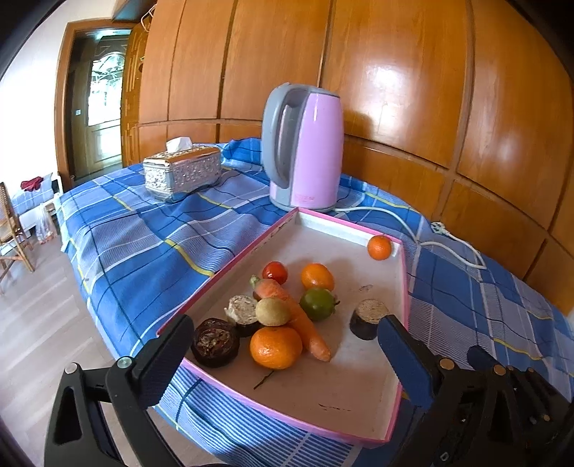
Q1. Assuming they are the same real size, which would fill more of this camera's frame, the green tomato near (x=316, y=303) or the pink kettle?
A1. The green tomato

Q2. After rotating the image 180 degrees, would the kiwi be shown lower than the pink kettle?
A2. No

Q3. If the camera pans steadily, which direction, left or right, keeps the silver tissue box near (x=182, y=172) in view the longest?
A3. Left

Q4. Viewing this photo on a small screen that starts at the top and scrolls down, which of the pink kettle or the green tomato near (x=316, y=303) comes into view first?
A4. The pink kettle

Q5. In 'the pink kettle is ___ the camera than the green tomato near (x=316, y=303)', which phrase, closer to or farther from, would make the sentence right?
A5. Farther from

